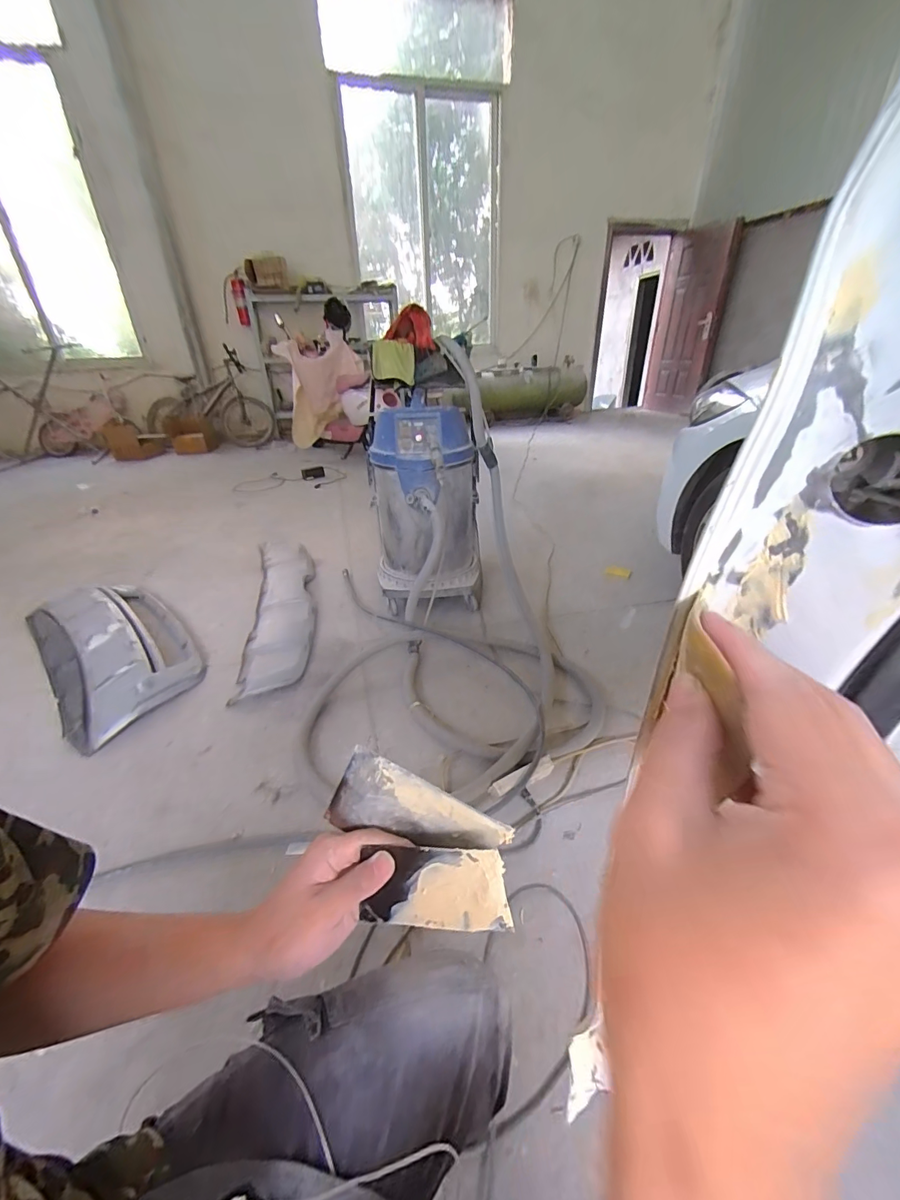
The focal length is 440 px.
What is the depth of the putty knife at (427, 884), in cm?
33.9
